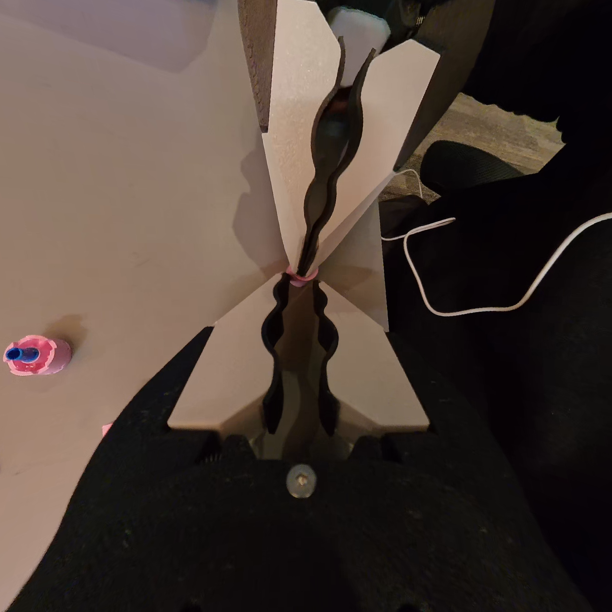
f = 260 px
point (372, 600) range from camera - 4 cm
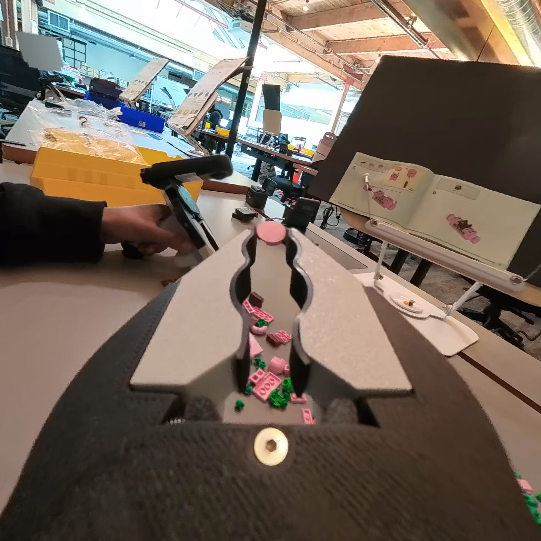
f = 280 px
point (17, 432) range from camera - 19 cm
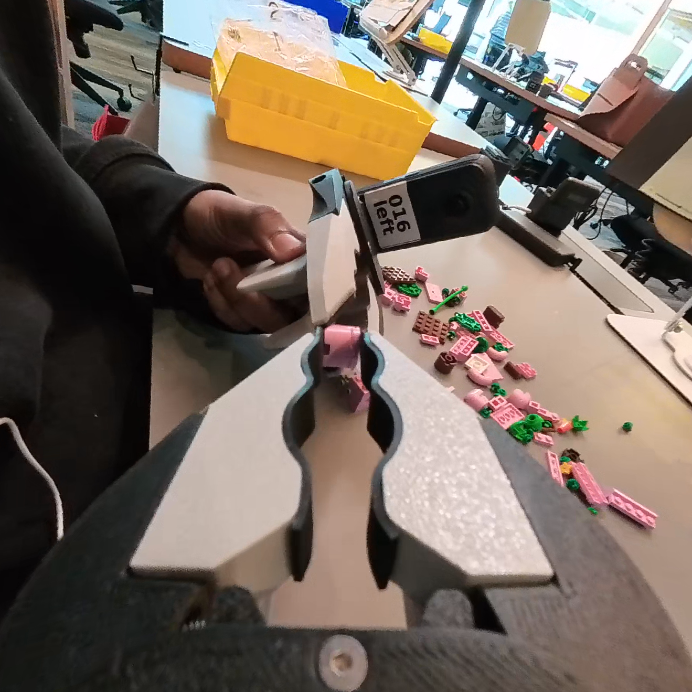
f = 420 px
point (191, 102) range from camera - 64 cm
